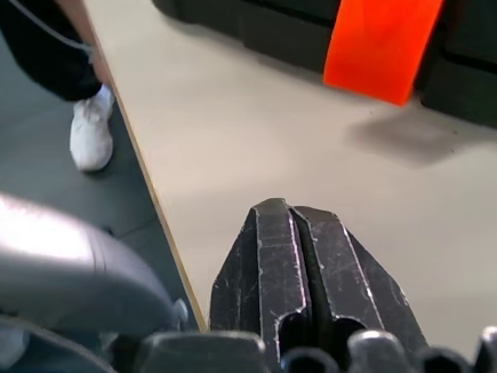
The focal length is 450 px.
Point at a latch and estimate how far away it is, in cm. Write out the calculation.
Position in the image: (385, 29)
Edges: (336, 18), (428, 44)
Size in pixels = √((428 − 336)² + (44 − 18)²) = 96 px
Physical size ≈ 3.0 cm
Depth = focal length × physical size ÷ size in pixels = 450 × 3.0 ÷ 96 = 14.1 cm
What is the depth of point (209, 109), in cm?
19.4
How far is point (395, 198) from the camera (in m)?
0.17
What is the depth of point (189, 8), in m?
0.20
